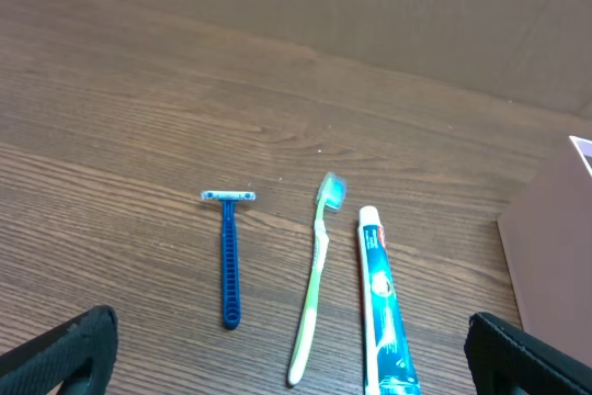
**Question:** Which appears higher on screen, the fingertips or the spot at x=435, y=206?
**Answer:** the spot at x=435, y=206

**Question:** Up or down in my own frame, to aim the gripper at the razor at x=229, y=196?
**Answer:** down

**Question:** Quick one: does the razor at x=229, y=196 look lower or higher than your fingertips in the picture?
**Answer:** higher

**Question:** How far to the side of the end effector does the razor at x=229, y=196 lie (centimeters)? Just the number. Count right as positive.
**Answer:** -5.3

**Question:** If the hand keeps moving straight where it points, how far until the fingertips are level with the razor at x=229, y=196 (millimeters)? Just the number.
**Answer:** 192

